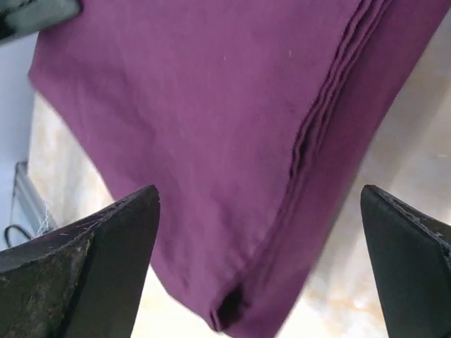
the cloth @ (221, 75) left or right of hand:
left
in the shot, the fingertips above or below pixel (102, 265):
above
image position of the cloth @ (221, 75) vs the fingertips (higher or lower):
higher
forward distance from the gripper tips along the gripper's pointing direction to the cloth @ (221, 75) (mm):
107
